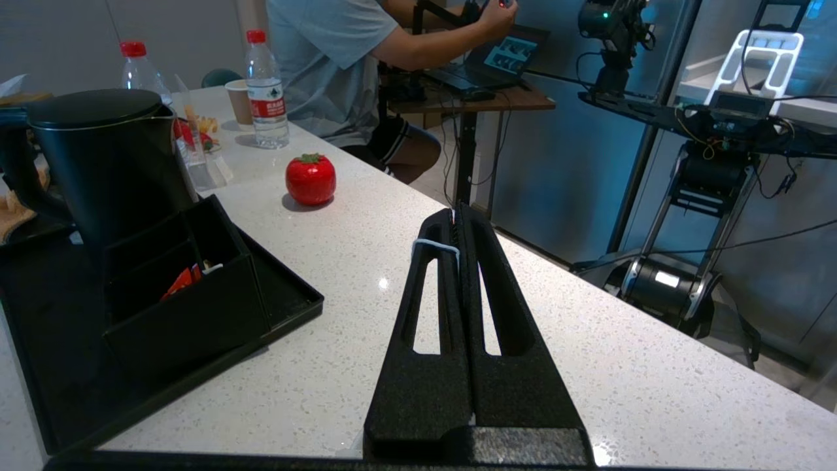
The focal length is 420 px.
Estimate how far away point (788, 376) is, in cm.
128.7
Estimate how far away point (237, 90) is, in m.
0.884
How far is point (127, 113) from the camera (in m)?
0.423
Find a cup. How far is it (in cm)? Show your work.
Pixel: (237, 95)
Edges: (234, 80), (246, 124)
Span in the image = sqrt((246 - 234)^2 + (124 - 80)^2) = 46 px
Physical span ≈ 9.5 cm
Distance = focal length * physical span / span in the image = 420 * 9.5 / 46 = 86.7 cm
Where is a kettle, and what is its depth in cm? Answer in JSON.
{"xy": [102, 129], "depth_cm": 41.3}
